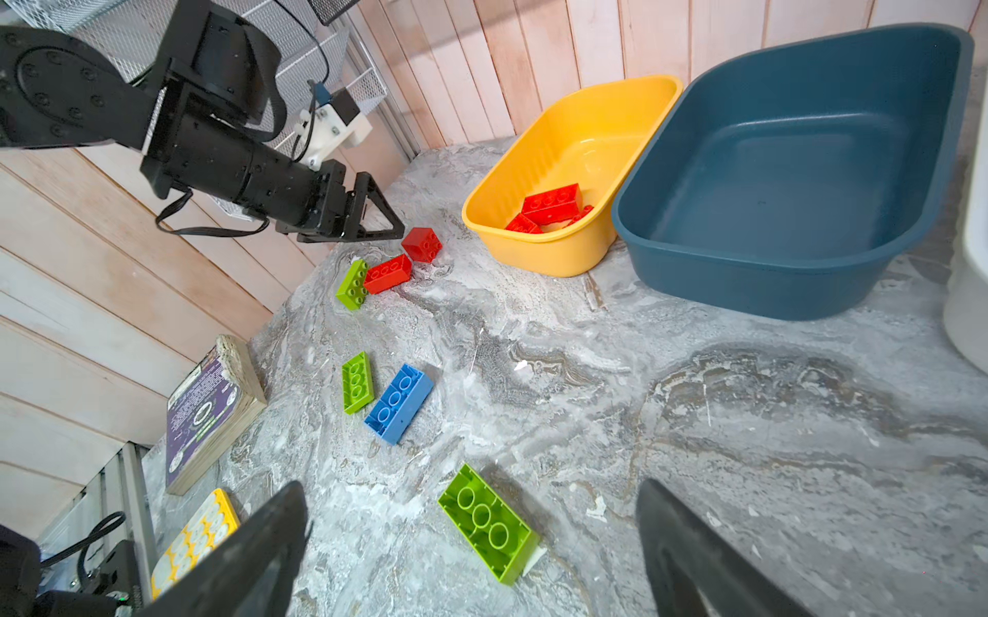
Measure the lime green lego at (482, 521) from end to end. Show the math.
Actual size ~ 6.9 cm
Endpoints: (448, 487), (525, 564)
Size in the image = sqrt((525 - 448)**2 + (564 - 487)**2) = 109 px
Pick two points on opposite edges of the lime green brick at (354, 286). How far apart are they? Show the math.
Actual size ~ 6.5 cm
Endpoints: (345, 305), (366, 265)
Size in the image = sqrt((366 - 345)**2 + (305 - 265)**2) = 45 px
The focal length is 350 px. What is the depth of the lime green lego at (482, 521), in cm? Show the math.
Depth = focal length * actual size / size in the image = 350 * 6.9 / 109 = 22.2 cm
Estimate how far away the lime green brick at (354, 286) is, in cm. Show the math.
Depth = focal length * actual size / size in the image = 350 * 6.5 / 45 = 50.6 cm
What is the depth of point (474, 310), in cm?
39.1
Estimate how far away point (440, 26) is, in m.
0.594
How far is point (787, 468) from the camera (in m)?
0.193
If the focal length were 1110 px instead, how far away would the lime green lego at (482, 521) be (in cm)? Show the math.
Depth = focal length * actual size / size in the image = 1110 * 6.9 / 109 = 70.3 cm
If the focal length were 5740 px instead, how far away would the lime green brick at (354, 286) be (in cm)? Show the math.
Depth = focal length * actual size / size in the image = 5740 * 6.5 / 45 = 829.1 cm
